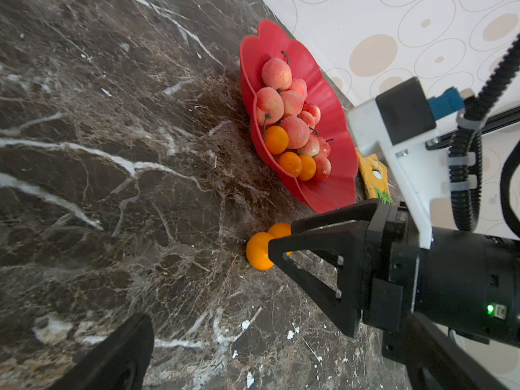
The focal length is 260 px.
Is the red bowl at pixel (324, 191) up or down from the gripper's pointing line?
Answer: down
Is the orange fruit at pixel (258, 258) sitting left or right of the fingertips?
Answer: left
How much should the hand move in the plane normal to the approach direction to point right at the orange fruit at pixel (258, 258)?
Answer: left by 0.7 in, then down by 3.1 in
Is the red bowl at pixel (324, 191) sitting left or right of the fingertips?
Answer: right
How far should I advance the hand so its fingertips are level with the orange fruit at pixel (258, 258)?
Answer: 4.7 in
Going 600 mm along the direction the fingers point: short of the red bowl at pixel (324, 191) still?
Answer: no
